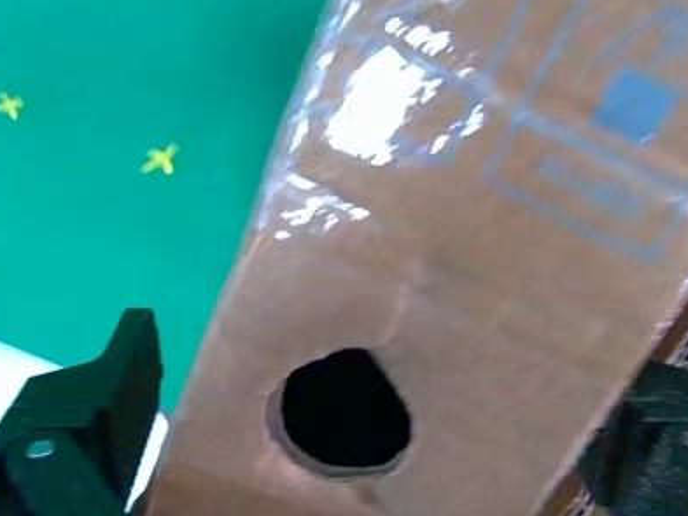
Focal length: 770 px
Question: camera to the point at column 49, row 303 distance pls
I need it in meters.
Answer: That's 0.371 m.

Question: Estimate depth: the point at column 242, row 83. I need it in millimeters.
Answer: 323 mm from the camera.

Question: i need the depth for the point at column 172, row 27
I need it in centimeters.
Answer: It's 31.3 cm away.

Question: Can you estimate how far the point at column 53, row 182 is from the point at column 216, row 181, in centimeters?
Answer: About 7.6 cm, straight-line.

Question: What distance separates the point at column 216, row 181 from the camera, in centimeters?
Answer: It's roughly 34.1 cm from the lens.

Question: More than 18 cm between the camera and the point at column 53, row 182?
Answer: Yes

